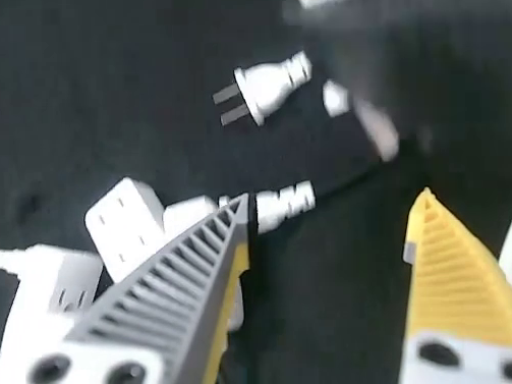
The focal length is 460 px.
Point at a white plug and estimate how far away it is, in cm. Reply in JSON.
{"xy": [264, 86], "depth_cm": 22.2}
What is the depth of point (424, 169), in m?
0.191
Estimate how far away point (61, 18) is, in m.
0.313
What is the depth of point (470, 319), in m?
0.081
